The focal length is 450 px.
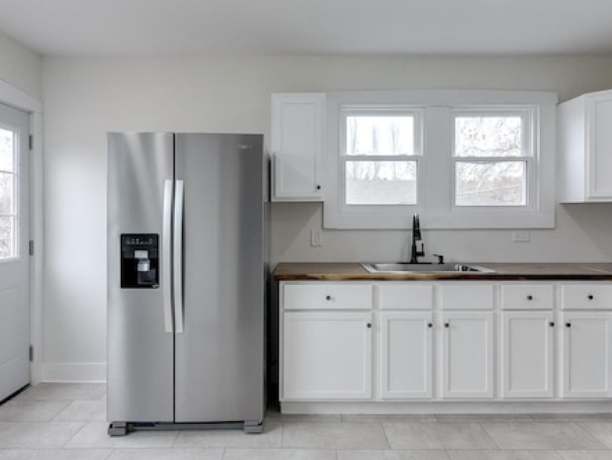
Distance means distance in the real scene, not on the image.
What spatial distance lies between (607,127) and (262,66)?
7.97ft

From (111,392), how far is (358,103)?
2531 millimetres

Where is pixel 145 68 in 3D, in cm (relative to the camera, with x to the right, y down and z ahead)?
(-122, -123, 338)

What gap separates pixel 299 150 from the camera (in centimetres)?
315

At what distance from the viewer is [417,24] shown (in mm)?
2764

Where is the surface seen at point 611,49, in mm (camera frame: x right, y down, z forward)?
(2219, -1313, 3199)

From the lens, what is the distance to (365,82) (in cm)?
336

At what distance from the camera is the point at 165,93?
3.38 m

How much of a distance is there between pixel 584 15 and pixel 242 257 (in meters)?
2.53

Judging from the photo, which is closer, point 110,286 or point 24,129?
point 110,286

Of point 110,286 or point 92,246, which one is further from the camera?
point 92,246

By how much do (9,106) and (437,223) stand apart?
10.4 feet

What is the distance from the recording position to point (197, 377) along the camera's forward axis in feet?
8.73

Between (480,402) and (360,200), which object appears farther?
(360,200)

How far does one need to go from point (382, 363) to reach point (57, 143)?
2862 mm

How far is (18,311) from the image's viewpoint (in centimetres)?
325

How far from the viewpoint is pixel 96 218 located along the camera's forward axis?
344 cm

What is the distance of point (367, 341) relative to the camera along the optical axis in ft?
9.37

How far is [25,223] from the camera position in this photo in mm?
3290

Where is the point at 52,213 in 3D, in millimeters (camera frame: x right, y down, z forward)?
(-1939, -131, 3429)

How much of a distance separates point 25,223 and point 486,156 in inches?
137
